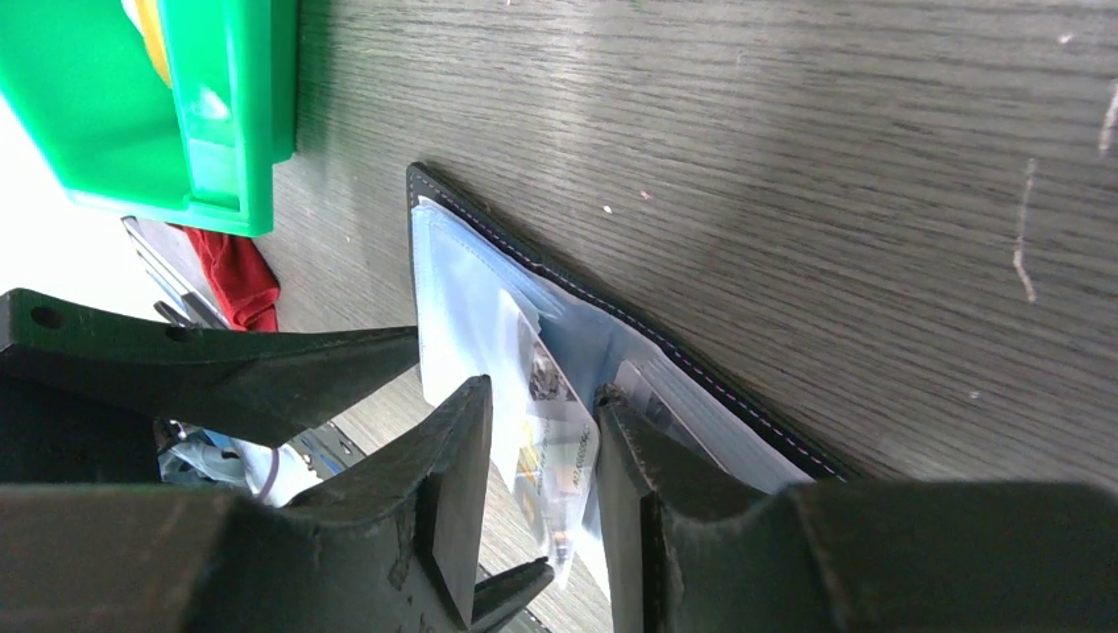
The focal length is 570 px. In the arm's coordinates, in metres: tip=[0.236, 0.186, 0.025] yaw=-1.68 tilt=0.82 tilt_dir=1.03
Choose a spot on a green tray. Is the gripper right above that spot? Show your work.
Green tray: at (161, 152)
Going straight down, the gripper lands at: (552, 384)
Error right in the image: about -0.186 m
Error up in the image: about 0.033 m
Image right, in the arm's axes = (cos(yaw), sin(yaw)) = (cos(-1.68), sin(-1.68)) = (-0.109, -0.994)
Image up, in the arm's axes = (-sin(yaw), cos(yaw)) = (0.994, -0.109)
Move = error right * image right + error up * image up = -0.186 * (-0.109, -0.994) + 0.033 * (0.994, -0.109) = (0.053, 0.181) m
New position = tip + move = (0.236, 0.186) + (0.053, 0.181) = (0.289, 0.367) m
Length of the move = sqrt(0.053^2 + 0.181^2) = 0.189 m
Lined up (within 0.02 m)? 0.189 >= 0.02, so no
